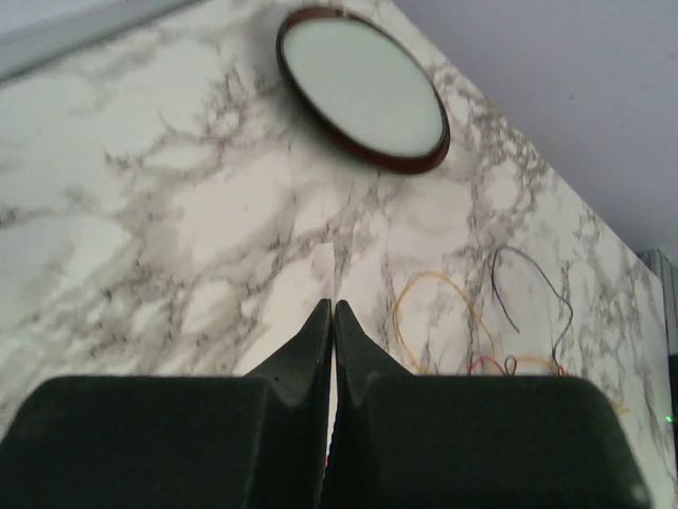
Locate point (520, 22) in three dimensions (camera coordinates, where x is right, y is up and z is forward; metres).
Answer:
(0.258, 0.330, 0.581)

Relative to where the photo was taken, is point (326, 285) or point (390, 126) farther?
point (390, 126)

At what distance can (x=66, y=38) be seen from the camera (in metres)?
0.290

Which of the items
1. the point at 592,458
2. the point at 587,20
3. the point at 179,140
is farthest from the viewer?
the point at 587,20

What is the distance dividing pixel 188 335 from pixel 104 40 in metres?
0.229

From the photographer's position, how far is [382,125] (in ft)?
1.322

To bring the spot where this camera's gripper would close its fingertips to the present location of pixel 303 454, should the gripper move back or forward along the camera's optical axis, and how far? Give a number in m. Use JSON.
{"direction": "back", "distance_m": 0.096}

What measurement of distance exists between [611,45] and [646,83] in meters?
0.074

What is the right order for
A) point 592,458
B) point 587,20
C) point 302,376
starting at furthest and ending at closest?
1. point 587,20
2. point 302,376
3. point 592,458

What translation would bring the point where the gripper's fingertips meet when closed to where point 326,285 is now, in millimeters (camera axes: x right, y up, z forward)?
(-3, -5, 170)

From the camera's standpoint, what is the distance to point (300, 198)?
0.339 metres

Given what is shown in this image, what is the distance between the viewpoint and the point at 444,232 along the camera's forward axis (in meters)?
0.420

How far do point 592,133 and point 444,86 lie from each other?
10.73 inches

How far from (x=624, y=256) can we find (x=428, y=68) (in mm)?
409

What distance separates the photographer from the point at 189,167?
297 millimetres

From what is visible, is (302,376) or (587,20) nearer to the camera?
(302,376)

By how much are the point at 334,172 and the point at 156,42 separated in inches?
6.91

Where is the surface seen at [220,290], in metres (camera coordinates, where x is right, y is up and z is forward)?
(-0.078, -0.022, 0.274)

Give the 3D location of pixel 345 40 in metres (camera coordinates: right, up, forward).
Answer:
(0.007, 0.217, 0.417)

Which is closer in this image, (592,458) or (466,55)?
(592,458)

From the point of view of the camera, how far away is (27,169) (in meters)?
0.240

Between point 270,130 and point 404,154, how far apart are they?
12.9 cm

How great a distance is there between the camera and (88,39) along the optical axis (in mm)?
298

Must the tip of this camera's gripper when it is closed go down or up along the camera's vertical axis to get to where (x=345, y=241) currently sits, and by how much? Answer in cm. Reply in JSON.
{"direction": "up", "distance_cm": 3.0}

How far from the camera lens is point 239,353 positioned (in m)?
0.264

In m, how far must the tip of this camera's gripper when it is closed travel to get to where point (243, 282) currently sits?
0.147

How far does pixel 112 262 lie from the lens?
0.245 metres
